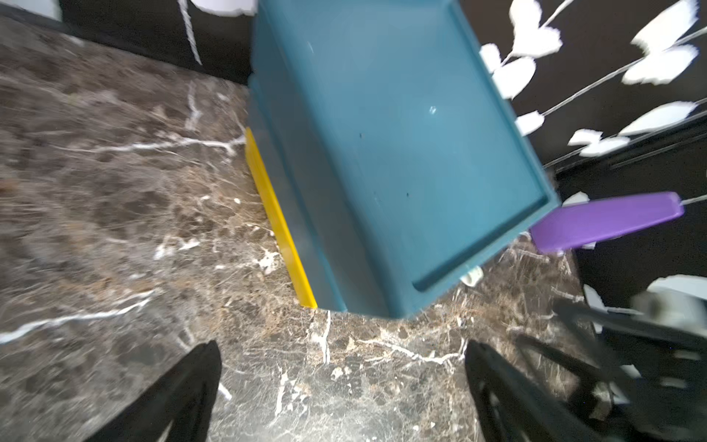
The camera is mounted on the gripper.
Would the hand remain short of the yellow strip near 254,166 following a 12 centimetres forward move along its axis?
Yep.

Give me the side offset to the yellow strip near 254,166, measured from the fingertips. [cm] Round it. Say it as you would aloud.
Left: eleven centimetres.

